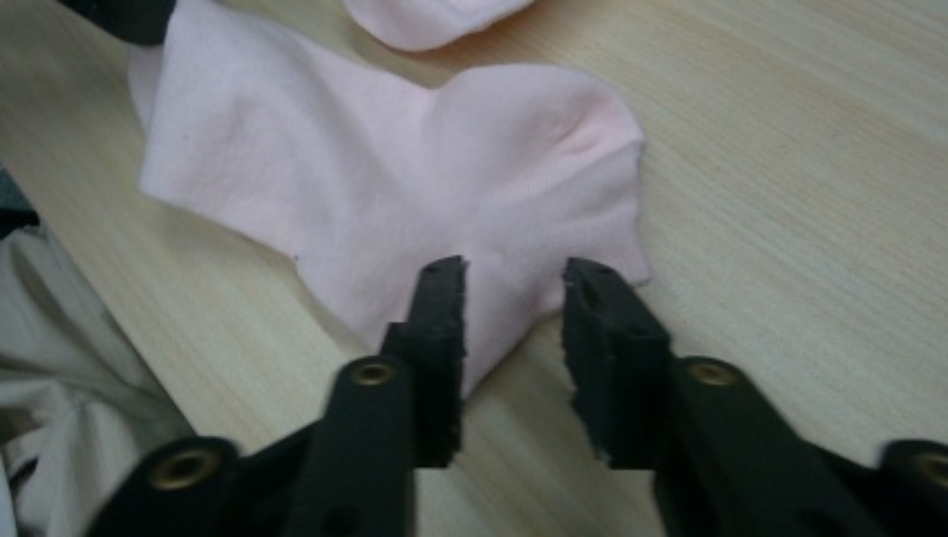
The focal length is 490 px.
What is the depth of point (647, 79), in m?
0.15
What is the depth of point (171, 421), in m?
0.19
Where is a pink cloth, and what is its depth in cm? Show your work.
Location: (381, 173)
Opposite edges: (147, 159), (641, 253)
Apparent size = √((641 - 147)² + (253 - 159)²) = 503 px
True size ≈ 13.6 cm
Distance = focal length · true size / apparent size = 490 · 13.6 / 503 = 13.2 cm
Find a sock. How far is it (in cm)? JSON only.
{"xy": [416, 25], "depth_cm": 14.6}
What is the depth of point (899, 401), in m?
0.11
